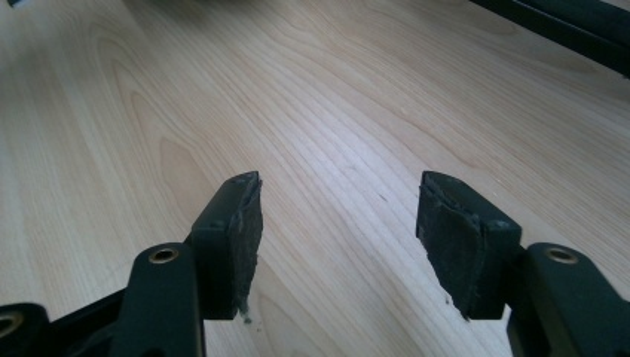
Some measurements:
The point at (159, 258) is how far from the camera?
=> approx. 68 millimeters
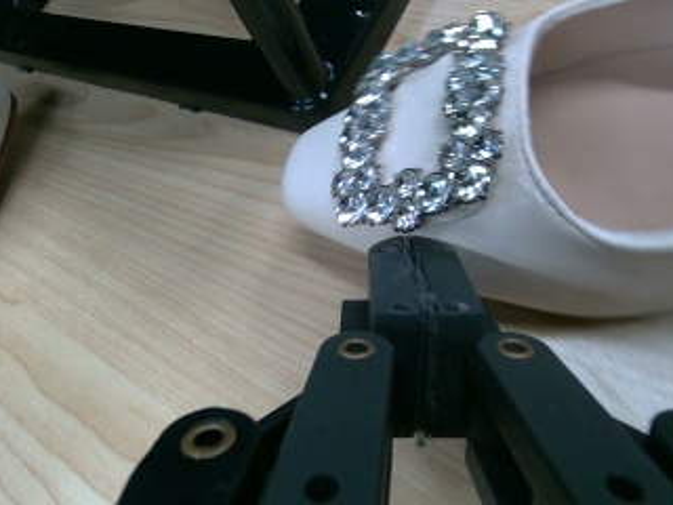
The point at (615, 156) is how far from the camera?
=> approx. 125 millimeters
